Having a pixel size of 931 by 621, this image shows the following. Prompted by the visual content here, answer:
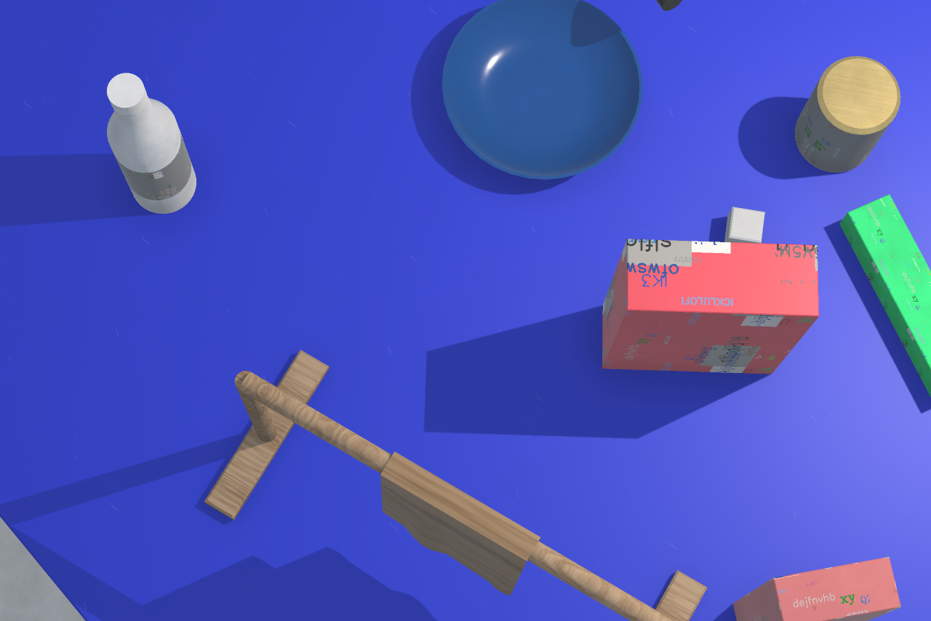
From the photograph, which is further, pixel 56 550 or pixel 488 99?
pixel 488 99

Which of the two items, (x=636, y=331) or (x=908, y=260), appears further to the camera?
(x=908, y=260)

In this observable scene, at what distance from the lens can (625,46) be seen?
1.73m

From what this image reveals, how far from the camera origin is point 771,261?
149.6 cm

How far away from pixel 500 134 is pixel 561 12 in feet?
0.43

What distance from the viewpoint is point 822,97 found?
1639 millimetres

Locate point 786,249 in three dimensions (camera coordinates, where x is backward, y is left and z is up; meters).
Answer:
(-1.499, -0.259, 0.050)

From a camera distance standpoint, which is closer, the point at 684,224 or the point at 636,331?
the point at 636,331

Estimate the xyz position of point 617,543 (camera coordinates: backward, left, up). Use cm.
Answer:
(-164.3, -13.5, -20.6)

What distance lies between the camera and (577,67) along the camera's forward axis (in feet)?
5.75

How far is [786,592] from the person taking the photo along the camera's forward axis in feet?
4.74

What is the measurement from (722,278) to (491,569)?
0.989 ft

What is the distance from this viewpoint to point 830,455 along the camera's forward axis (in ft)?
5.47

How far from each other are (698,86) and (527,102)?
163mm

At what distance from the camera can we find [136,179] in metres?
1.62

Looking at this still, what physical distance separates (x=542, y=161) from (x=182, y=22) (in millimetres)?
367

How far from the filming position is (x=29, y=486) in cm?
164.4

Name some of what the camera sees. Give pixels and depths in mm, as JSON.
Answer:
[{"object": "bowl", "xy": [542, 86], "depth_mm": 1748}, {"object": "bottle", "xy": [148, 147], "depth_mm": 1563}]
